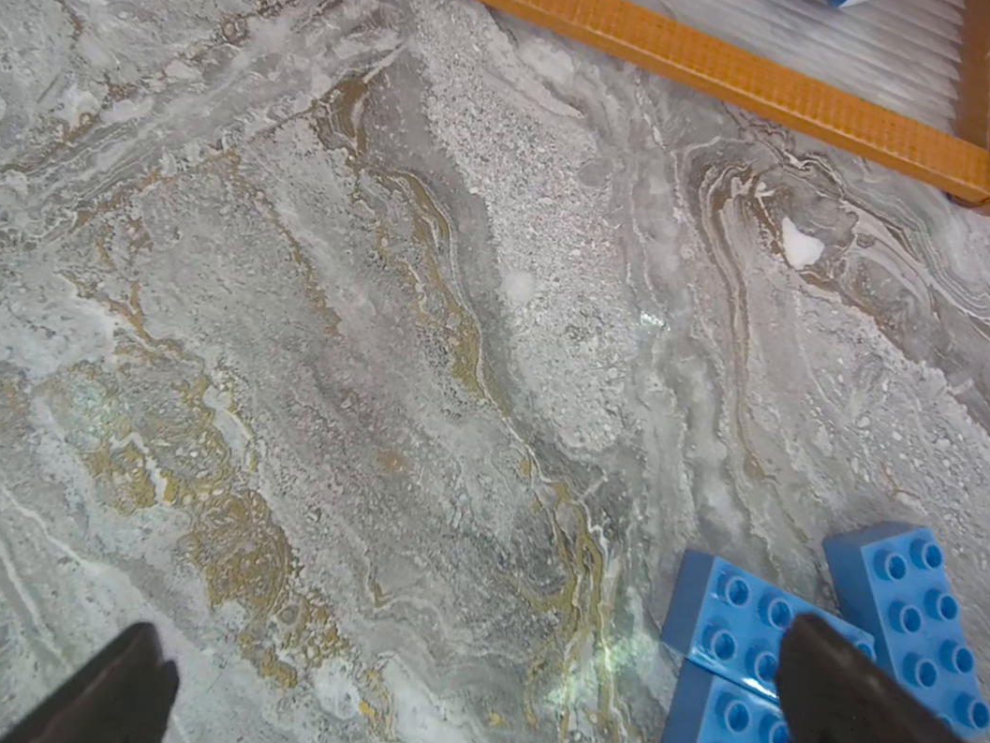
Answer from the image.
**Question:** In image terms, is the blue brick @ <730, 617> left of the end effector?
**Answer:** No

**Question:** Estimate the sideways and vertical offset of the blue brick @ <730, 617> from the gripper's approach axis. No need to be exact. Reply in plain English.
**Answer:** Aligning the claw with the blue brick @ <730, 617> in the tool frame takes 83 mm right and 93 mm down.

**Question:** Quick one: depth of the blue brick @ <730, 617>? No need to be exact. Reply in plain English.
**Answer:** Seen from the camera, the blue brick @ <730, 617> lies at a depth of 205 mm.

